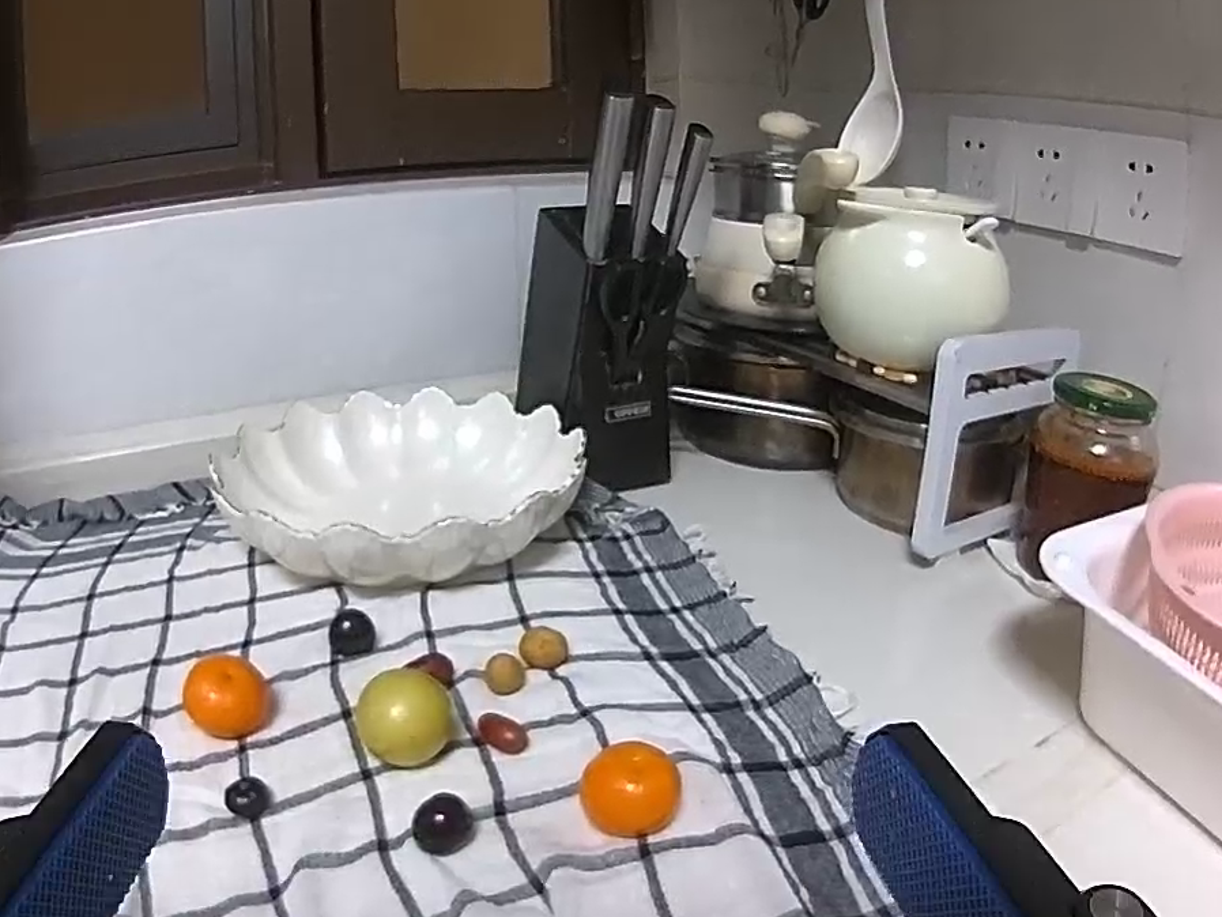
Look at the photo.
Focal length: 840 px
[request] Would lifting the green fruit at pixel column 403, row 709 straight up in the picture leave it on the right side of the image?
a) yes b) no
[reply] b
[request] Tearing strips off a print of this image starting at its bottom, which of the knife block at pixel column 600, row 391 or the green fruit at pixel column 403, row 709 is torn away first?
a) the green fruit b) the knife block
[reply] a
